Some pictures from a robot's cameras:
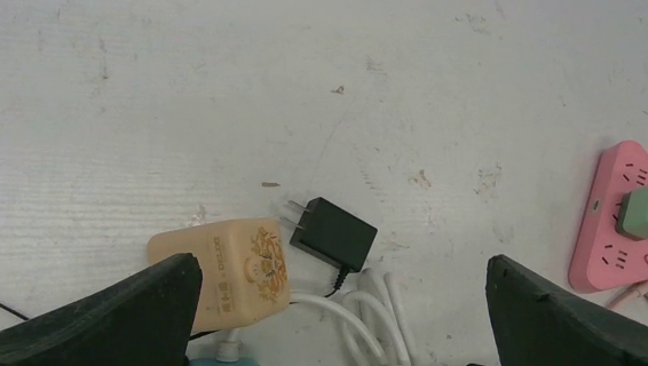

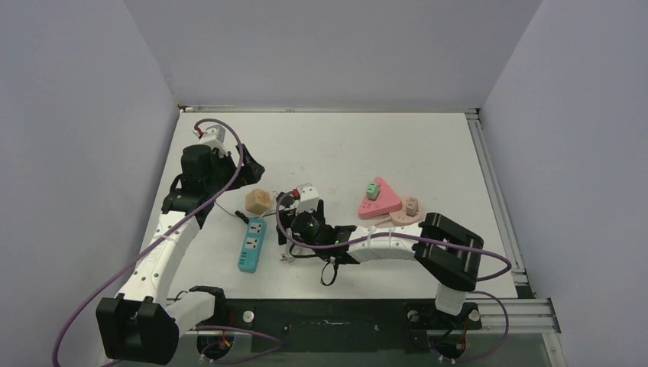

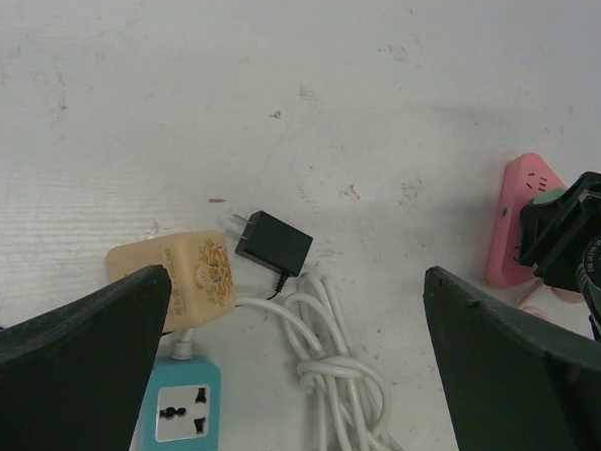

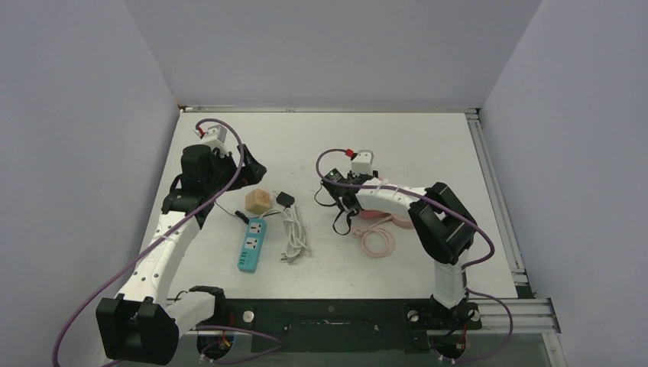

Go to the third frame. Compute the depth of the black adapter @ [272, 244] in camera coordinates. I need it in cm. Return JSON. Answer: {"result_cm": 33.5}
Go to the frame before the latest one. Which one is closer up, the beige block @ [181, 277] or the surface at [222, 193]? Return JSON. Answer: {"result": "beige block @ [181, 277]"}
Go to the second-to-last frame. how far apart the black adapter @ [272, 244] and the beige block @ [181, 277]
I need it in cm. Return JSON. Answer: {"result_cm": 9.4}
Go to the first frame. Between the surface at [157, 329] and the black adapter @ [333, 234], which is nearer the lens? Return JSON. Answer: {"result": "surface at [157, 329]"}
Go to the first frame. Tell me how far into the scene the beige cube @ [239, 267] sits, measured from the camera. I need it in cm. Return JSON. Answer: {"result_cm": 25.7}
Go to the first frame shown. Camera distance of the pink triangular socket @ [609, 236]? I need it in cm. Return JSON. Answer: {"result_cm": 42.1}
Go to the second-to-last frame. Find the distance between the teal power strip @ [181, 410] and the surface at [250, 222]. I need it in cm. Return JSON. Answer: {"result_cm": 14.0}
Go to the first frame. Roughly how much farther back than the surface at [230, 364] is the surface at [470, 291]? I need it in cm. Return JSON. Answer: {"result_cm": 9.8}
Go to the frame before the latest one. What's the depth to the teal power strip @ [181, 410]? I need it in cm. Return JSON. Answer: {"result_cm": 28.9}
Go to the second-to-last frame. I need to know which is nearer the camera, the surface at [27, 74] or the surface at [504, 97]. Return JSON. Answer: {"result": "surface at [27, 74]"}
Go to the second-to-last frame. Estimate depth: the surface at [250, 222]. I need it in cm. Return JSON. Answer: {"result_cm": 33.9}
